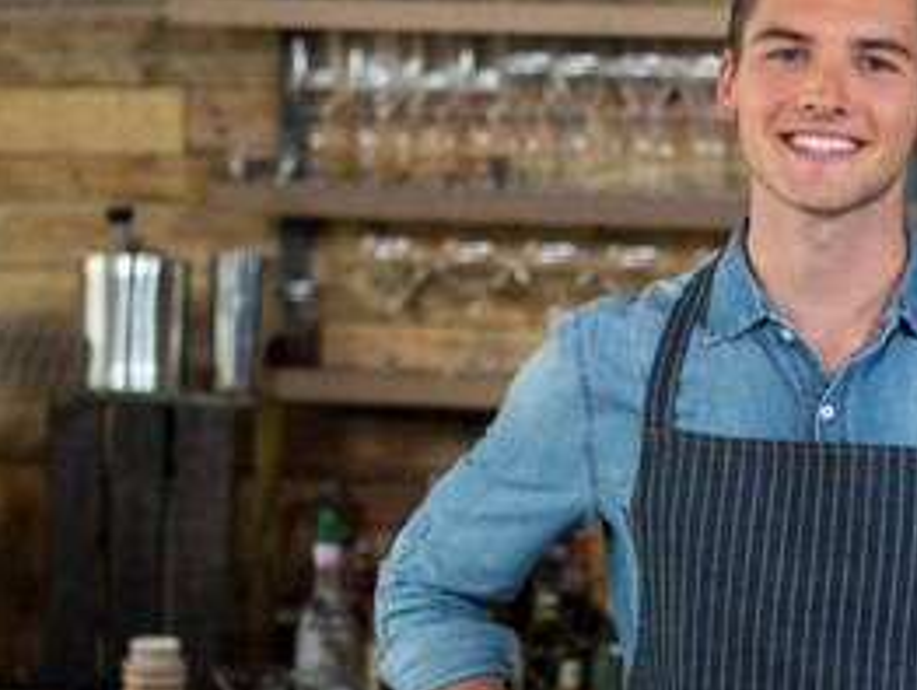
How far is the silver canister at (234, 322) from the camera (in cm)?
480.1
